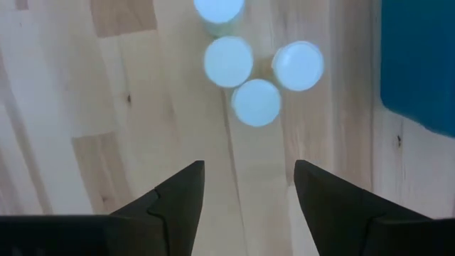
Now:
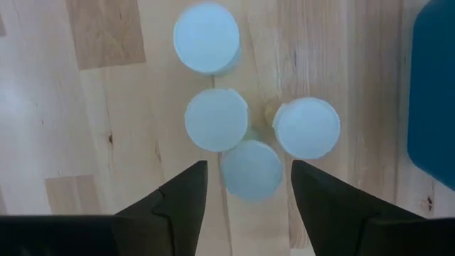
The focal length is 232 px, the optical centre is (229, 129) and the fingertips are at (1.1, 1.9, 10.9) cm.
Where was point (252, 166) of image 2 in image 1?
[257, 98]
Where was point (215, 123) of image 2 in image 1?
[228, 64]
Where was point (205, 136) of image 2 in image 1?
[221, 74]
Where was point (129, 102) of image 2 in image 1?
[144, 64]
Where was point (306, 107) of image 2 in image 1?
[297, 48]
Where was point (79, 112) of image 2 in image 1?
[99, 77]
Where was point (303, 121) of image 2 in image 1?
[295, 60]
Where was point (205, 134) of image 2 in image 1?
[221, 72]
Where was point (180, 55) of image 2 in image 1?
[199, 8]
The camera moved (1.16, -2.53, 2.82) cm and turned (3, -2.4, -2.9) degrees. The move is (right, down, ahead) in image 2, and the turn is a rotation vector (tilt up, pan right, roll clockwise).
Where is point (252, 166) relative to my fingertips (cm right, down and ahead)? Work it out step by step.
Same point in image 1: (257, 98)
Lens distortion: small
With the camera's turn undone = (257, 98) rotated by (-3, 2.4, 2.9) degrees = (268, 112)
Shift in y = 112 - 166 = -54 px
Pixels from centre = 112 - 129 = -17 px
Depth = (focal length * move down - pixels from centre * move ahead) / shift = (232 * (-2.53) - (-17) * 2.82) / (-54) = (-586.96 - (-47.94)) / (-54) = -539.02 / (-54) = 10.0 cm
Right of the camera = (x - centre x) * depth / focal length = (252 - 229) * 10.0 / 232 = 1.0 cm
Down from the camera = (y - centre y) * depth / focal length = (166 - 129) * 10.0 / 232 = 1.6 cm
From the fingertips = (right, down, depth) - fingertips = (1.0, 1.6, 10.0) - (1.1, 1.9, 10.9) = (-0.1, -0.3, -0.9) cm
Between the fingers? yes
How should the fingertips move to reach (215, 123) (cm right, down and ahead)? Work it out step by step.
Same point in image 1: (228, 64)
Lens distortion: small
With the camera's turn undone = (228, 64) rotated by (-3, 2.4, 2.9) degrees = (241, 77)
Shift in y = 77 - 123 = -46 px
Pixels from centre = 77 - 129 = -52 px
Depth = (focal length * move down - pixels from centre * move ahead) / shift = (232 * (-2.53) - (-52) * 2.82) / (-46) = (-586.96 - (-146.64)) / (-46) = -440.32 / (-46) = 9.6 cm
Right of the camera = (x - centre x) * depth / focal length = (215 - 229) * 9.6 / 232 = -0.6 cm
Down from the camera = (y - centre y) * depth / focal length = (123 - 129) * 9.6 / 232 = -0.2 cm
From the fingertips = (right, down, depth) - fingertips = (-0.6, -0.2, 9.6) - (1.1, 1.9, 10.9) = (-1.7, -2.1, -1.3) cm
Between the fingers? no
